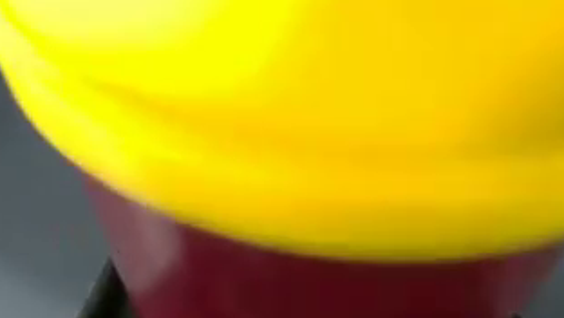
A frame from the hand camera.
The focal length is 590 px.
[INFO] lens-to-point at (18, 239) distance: 26.7 cm
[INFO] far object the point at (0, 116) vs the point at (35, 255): the point at (0, 116)
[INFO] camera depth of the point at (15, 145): 30.2 cm
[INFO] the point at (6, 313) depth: 24.2 cm
